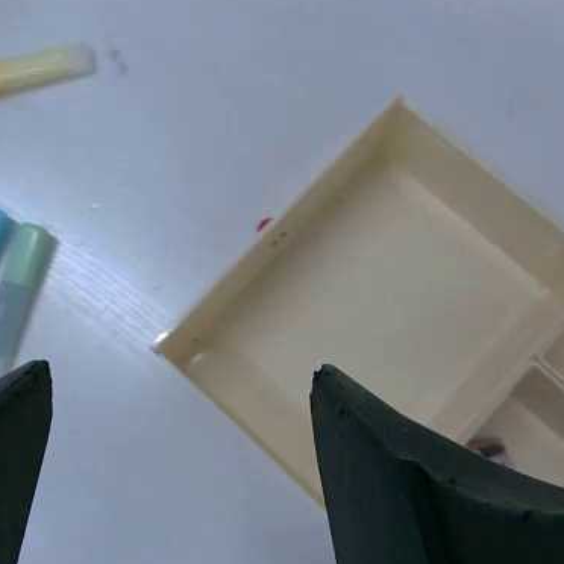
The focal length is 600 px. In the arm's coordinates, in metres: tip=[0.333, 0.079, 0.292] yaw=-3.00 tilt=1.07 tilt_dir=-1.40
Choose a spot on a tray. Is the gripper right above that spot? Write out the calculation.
Tray: at (410, 273)
Spot straight below the gripper: (218, 406)
Gap right in the picture ~ 0.136 m
Gap up in the picture ~ 0.094 m
Picture right, in the arm's axes = (cos(yaw), sin(yaw)) = (cos(-3.00), sin(-3.00)) = (-0.990, -0.141)
Picture up, in the arm's axes = (-sin(yaw), cos(yaw)) = (0.141, -0.990)
Move = gap right * picture right + gap up * picture up = 0.136 * (-0.990, -0.141) + 0.094 * (0.141, -0.990) = (-0.121, -0.112) m
New position = tip + move = (0.333, 0.079) + (-0.121, -0.112) = (0.212, -0.033) m
Distance to move = sqrt((-0.121)**2 + (-0.112)**2) = 0.165 m
Lined up (within 0.02 m)? 0.165 >= 0.02, so no
